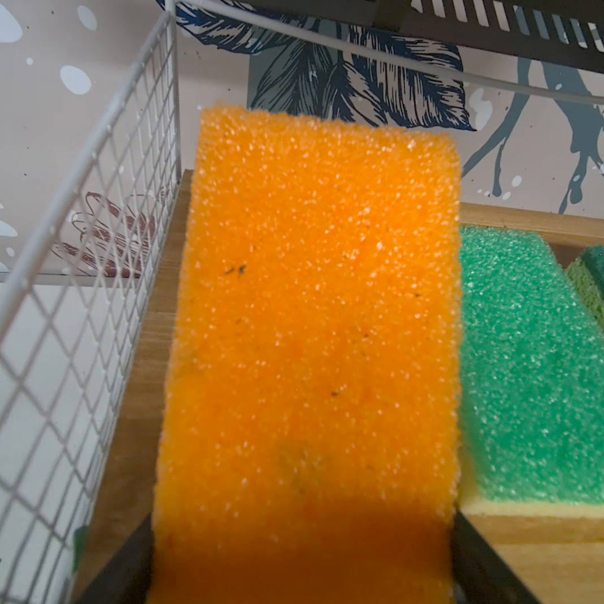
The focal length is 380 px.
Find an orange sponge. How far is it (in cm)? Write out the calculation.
Position in the image: (309, 465)
Edges: (168, 375), (457, 402)
Size in the image = sqrt((457 - 168)^2 + (402 - 375)^2) = 290 px
True size ≈ 6.5 cm
Distance from the camera = focal length * true size / size in the image = 380 * 6.5 / 290 = 8.5 cm
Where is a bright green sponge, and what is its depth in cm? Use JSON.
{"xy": [565, 448], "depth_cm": 11.8}
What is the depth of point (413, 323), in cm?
8.9
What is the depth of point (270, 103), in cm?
37.9
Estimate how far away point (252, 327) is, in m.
0.084
